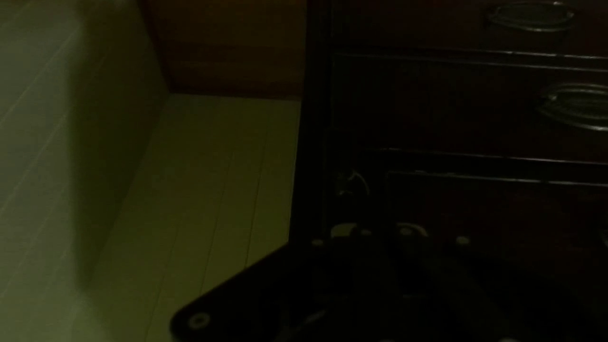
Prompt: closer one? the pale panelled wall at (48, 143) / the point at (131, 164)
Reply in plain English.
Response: In the depth comparison of the pale panelled wall at (48, 143) and the point at (131, 164), the closer one is the pale panelled wall at (48, 143).

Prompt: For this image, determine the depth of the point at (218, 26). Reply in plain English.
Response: The distance between the lens and the point at (218, 26) is 90.8 cm.

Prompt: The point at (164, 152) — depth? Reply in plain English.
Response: From where the picture was taken, the point at (164, 152) is about 96.0 cm away.

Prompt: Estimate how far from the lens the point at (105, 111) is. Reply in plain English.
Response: In camera coordinates, the point at (105, 111) has a depth of 79.0 cm.

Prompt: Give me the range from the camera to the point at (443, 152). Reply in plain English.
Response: The z-distance from the camera to the point at (443, 152) is 25.4 cm.

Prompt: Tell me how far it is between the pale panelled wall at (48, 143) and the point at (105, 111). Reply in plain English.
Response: The 3D distance between the pale panelled wall at (48, 143) and the point at (105, 111) comes to 17.7 cm.

